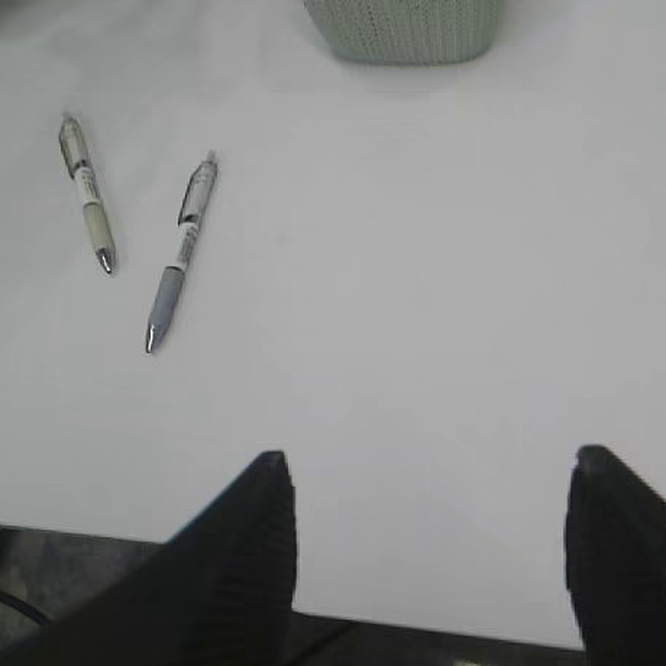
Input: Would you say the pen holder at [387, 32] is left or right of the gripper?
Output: left
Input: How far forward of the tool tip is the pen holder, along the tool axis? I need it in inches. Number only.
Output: 16.3
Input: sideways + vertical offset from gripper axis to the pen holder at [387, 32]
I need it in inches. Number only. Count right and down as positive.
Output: -0.7, -2.0
